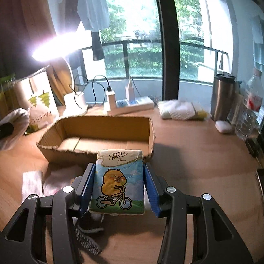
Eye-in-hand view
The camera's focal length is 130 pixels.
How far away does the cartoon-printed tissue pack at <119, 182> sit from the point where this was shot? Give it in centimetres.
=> roughly 10 centimetres
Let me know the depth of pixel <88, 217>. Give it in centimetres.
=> roughly 15 centimetres
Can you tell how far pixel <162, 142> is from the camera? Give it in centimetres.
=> roughly 32 centimetres
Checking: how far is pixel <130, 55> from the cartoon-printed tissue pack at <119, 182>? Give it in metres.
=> roughly 0.59 metres
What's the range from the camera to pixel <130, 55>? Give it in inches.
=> roughly 21 inches
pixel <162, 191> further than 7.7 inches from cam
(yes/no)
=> no
